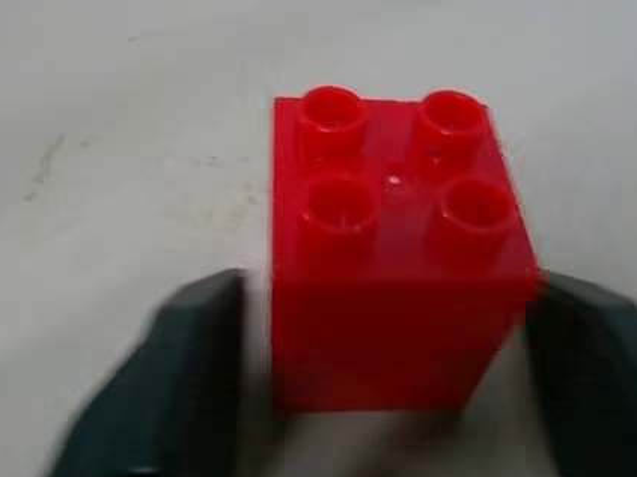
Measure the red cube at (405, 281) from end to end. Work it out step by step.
Actual size ~ 4.8 cm
Edge pixels: (405, 101), (405, 408)
Apparent size = 408 - 101 = 307 px
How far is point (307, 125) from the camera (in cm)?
8.0
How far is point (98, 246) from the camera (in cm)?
11.3
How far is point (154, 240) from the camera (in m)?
0.114
